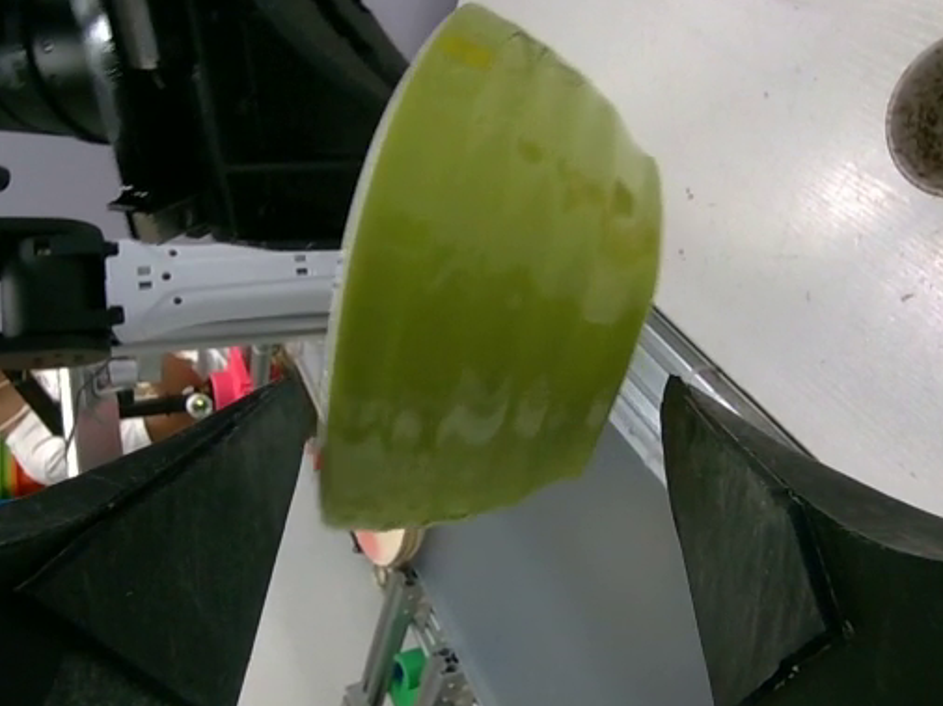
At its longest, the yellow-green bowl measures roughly 0.089 meters.
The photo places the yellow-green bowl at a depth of 0.112 meters.
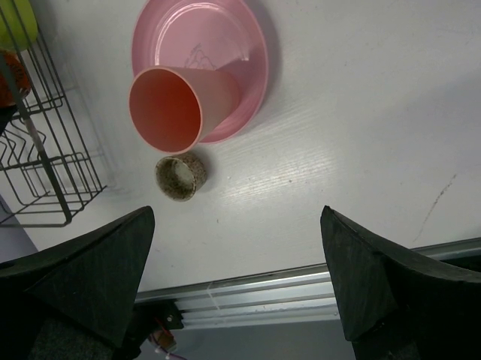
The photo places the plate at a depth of 0.371 meters.
